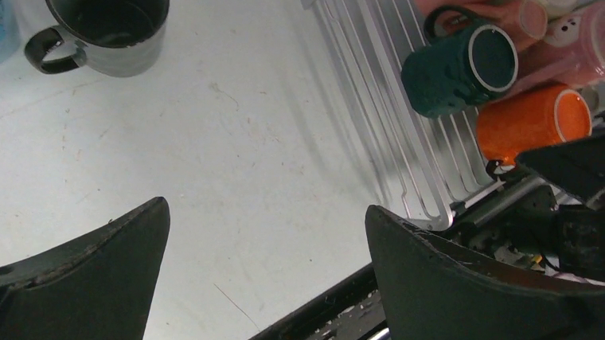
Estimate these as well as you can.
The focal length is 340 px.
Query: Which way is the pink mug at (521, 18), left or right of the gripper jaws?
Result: Right
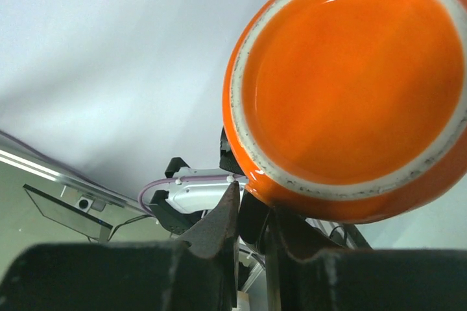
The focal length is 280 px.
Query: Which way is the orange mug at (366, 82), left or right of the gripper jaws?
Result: Right
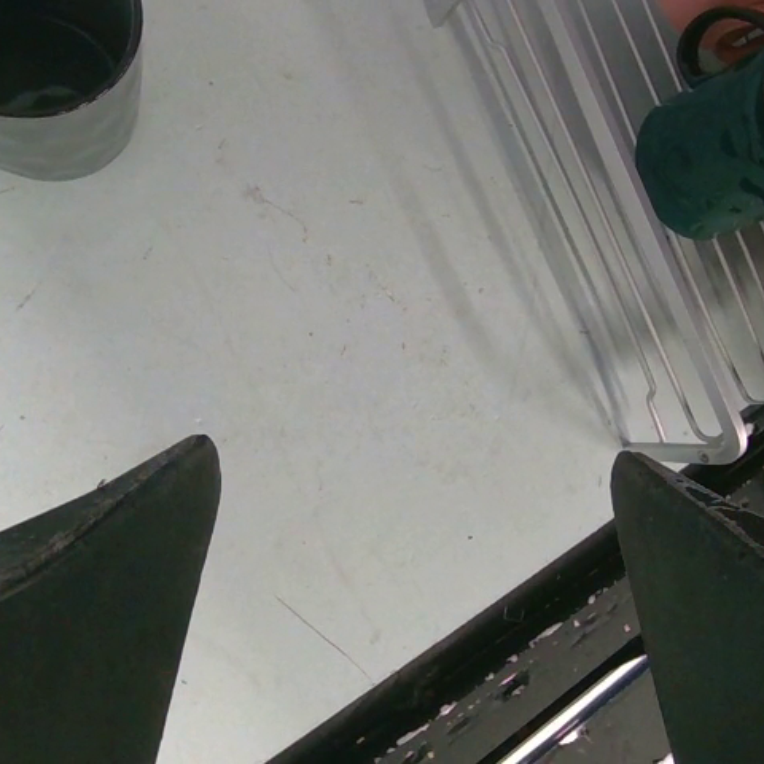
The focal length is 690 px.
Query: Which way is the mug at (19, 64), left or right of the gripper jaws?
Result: Left
